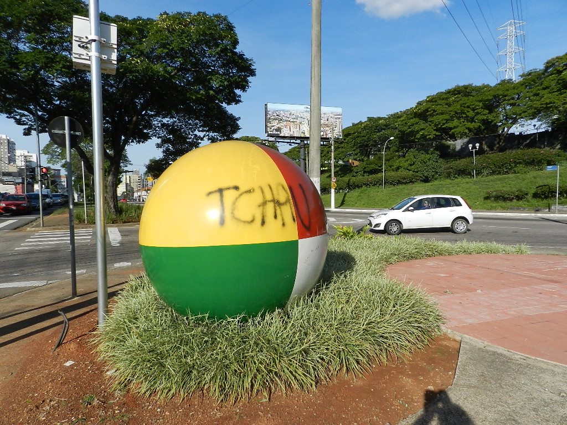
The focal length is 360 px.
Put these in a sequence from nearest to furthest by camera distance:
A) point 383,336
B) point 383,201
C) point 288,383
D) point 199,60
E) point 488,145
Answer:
point 288,383 → point 383,336 → point 199,60 → point 383,201 → point 488,145

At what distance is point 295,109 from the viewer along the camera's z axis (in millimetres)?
39375

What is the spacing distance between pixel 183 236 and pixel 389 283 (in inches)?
109

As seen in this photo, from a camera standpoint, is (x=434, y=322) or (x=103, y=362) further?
(x=434, y=322)

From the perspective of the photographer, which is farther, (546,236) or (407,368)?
(546,236)

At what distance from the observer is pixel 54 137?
523cm

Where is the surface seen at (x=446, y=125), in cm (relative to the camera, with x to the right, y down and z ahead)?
(1936, -1036, 4316)

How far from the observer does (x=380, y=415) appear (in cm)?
265

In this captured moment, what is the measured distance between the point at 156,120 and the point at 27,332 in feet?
62.2

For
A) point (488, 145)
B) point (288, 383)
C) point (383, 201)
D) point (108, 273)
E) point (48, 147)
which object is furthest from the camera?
point (48, 147)

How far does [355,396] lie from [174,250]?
194 centimetres

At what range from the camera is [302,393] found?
2.88 meters

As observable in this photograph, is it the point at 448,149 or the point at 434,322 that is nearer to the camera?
the point at 434,322

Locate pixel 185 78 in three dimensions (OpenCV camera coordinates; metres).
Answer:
(-4.75, -6.53, 17.67)

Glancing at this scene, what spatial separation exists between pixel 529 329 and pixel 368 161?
167 feet

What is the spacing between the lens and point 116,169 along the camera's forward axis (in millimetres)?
19703

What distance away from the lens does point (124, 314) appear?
3744mm

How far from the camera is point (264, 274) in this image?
3285 mm

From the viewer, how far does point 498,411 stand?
268cm

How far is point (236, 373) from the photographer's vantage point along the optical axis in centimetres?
287

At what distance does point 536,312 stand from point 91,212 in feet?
70.6

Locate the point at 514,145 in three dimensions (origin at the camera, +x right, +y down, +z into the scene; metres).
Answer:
(26.47, -7.66, 41.72)

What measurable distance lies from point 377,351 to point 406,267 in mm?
4655
